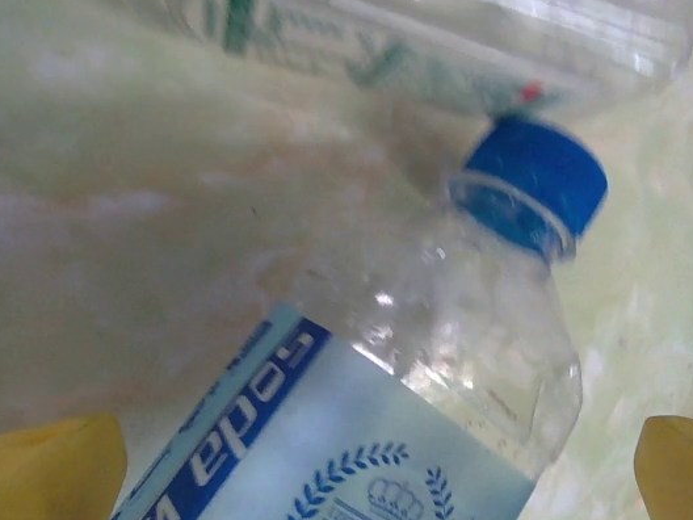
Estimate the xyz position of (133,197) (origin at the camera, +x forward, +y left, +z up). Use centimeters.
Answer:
(11.5, 4.7, 1.4)

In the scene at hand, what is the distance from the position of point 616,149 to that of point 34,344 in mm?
176

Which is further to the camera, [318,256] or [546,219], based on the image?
[318,256]

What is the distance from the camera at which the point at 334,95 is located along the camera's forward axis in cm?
13.0

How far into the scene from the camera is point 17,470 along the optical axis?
0.228 feet

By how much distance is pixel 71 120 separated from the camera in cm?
11.0

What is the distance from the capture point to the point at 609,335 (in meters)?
0.174

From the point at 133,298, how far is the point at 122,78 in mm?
48

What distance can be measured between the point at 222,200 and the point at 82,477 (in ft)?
0.208

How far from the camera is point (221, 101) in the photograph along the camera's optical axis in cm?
12.1

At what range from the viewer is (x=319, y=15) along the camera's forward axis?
8.6 centimetres

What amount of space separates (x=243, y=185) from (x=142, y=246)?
26 mm

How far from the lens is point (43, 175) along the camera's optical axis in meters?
0.109

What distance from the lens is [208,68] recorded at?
4.67 inches

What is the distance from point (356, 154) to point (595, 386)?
0.116 m

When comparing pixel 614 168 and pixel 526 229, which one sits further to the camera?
pixel 614 168

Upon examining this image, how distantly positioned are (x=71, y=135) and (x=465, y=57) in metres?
0.082

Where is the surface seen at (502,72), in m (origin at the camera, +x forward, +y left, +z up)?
(0.093, -0.029, 0.035)

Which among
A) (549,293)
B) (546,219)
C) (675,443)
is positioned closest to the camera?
(675,443)

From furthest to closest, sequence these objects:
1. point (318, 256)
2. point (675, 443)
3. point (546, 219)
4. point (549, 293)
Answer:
point (549, 293), point (318, 256), point (546, 219), point (675, 443)

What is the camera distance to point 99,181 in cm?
11.3

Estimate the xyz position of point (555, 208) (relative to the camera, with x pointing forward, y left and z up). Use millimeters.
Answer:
(107, -45, 11)

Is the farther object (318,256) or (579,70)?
(318,256)
